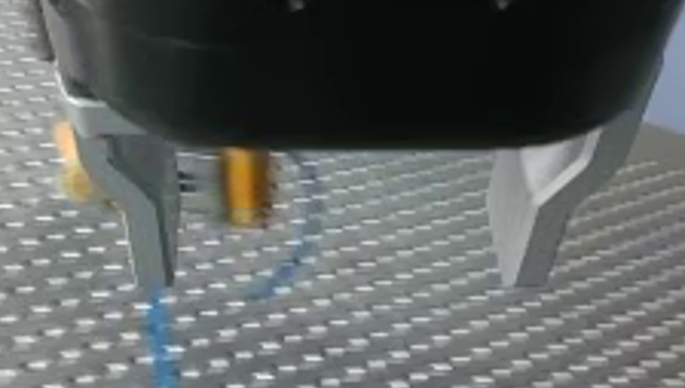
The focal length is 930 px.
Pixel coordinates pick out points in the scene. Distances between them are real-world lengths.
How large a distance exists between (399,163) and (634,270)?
5.95 inches

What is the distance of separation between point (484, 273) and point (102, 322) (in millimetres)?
216

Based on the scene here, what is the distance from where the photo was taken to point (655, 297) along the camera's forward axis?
544 millimetres

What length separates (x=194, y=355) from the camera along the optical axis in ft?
1.31

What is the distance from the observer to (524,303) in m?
0.50

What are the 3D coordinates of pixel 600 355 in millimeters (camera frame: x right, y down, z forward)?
(131, 82, 486)

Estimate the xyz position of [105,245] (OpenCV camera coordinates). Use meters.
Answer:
(-0.114, 0.025, 0.442)

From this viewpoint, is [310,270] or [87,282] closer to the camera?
[87,282]

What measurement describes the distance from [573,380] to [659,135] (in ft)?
1.06

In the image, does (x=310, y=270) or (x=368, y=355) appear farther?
(x=310, y=270)

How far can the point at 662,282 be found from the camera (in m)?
0.56

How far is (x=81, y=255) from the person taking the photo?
0.43 metres

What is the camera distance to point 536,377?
457mm

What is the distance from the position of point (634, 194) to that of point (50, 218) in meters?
0.39

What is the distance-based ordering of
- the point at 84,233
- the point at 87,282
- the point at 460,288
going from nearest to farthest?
the point at 87,282 < the point at 84,233 < the point at 460,288

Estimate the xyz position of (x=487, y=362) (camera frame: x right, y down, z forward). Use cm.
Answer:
(7.0, 8.1, 45.6)

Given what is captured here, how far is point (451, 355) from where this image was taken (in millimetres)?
451

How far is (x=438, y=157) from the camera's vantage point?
60.3 cm

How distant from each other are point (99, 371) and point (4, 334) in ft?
0.14

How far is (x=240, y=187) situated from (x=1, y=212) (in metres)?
0.21

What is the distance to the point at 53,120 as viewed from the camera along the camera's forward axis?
513 mm

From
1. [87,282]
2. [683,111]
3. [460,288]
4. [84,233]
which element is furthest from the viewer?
[683,111]

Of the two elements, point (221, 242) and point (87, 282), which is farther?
point (221, 242)
